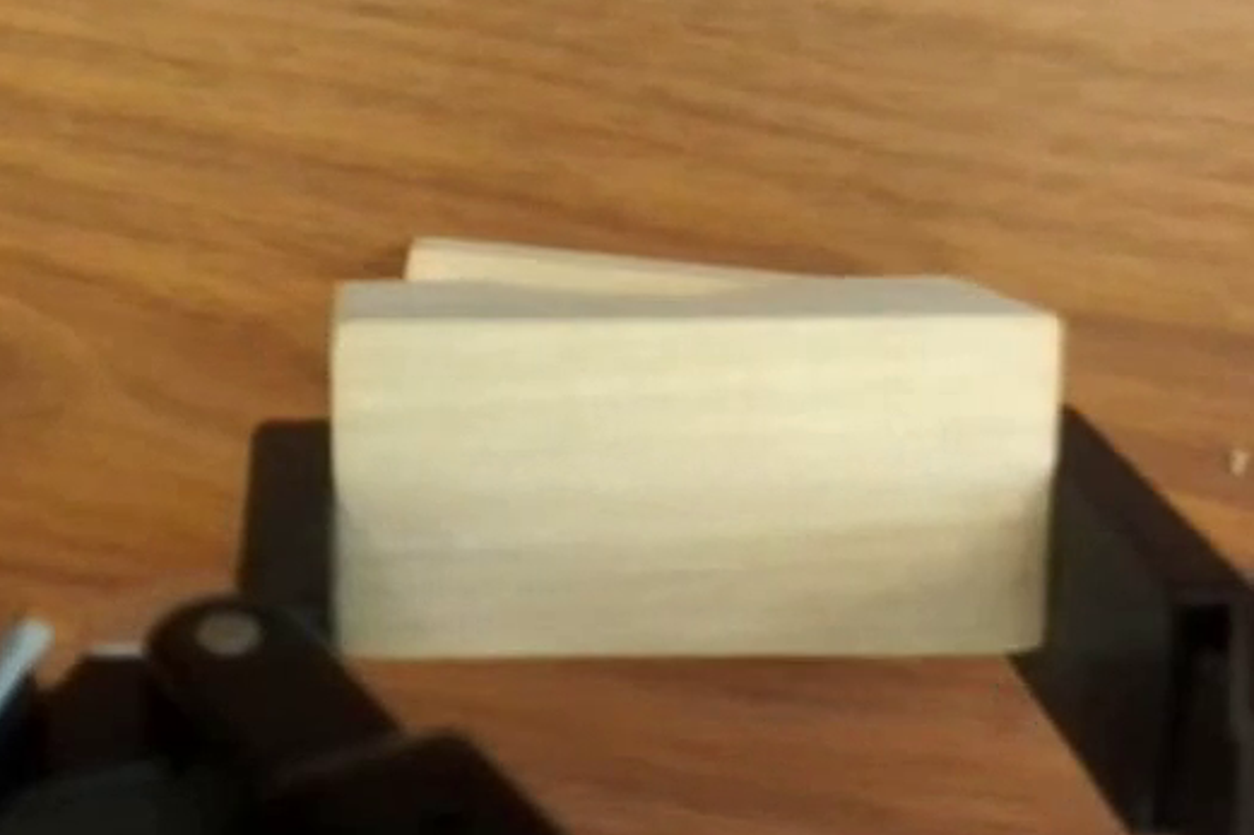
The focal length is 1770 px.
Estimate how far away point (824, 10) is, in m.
0.193
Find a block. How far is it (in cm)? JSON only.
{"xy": [696, 484], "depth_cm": 15.3}
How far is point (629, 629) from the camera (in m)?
0.155
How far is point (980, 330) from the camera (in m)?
0.150
